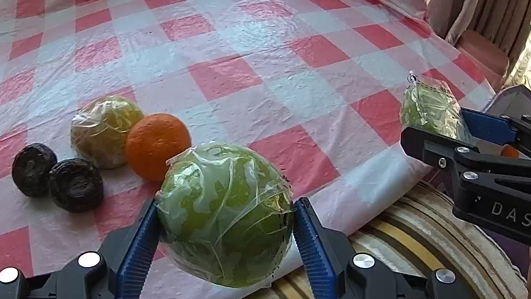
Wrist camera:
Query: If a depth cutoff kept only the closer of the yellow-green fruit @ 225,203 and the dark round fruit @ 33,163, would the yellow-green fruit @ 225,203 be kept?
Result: yes
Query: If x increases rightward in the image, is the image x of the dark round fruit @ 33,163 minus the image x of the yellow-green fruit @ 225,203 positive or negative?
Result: negative
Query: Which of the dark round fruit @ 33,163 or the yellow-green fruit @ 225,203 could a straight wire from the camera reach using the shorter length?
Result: the yellow-green fruit
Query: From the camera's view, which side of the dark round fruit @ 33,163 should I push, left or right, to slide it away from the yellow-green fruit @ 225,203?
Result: right
